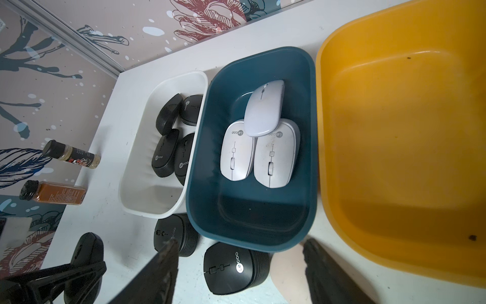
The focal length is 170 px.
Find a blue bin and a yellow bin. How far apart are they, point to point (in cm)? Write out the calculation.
Blue bin: at (245, 214), depth ≈ 25.3 cm
Yellow bin: at (400, 65), depth ≈ 22.6 cm
Difference in the image plane ≈ 28.3 cm
Depth difference = 25.3 − 22.6 = 2.7 cm
Total distance = √(difference in the image plane² + depth difference²) = √(28.3² + 2.7²) = 28.4 cm
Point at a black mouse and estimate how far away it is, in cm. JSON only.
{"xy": [164, 153], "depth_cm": 33.3}
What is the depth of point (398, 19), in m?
0.197
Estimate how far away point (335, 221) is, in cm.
15.3
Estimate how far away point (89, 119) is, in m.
0.606
